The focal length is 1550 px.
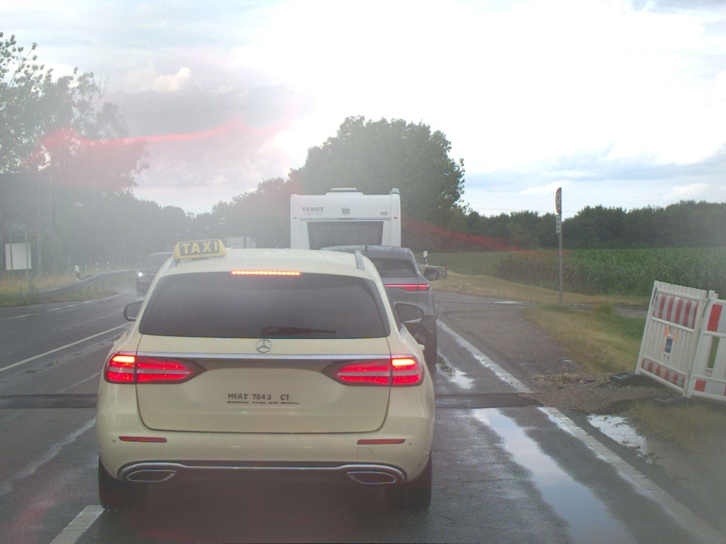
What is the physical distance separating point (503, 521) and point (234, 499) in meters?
1.65

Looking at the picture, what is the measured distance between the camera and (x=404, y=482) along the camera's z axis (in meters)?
7.57

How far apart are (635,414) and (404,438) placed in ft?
25.1

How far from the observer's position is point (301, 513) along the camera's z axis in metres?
7.55

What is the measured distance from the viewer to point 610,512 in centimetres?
890

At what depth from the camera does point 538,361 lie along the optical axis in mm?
21273

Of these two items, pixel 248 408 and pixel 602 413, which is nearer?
pixel 248 408

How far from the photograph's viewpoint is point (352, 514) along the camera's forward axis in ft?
27.4

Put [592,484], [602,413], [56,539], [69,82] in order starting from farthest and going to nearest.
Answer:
[69,82] → [602,413] → [592,484] → [56,539]

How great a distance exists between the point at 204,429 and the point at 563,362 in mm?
14200

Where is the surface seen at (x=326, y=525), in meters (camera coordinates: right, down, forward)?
(-0.18, 1.22, 7.57)

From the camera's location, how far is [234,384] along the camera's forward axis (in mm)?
7589

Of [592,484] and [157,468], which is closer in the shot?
[157,468]

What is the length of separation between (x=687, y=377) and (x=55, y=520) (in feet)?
27.9

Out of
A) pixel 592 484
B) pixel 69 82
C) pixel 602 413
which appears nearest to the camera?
pixel 592 484

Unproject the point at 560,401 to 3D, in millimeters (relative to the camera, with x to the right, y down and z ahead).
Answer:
(1922, 1252, 15176)

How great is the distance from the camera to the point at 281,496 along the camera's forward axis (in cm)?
759

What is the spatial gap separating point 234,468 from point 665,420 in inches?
263

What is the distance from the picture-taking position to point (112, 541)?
25.2 ft

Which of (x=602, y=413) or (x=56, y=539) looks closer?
(x=56, y=539)

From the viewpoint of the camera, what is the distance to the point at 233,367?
758 cm

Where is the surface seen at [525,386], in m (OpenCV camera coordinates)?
(1.75, 1.22, 16.78)

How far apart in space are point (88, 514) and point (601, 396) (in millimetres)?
8467
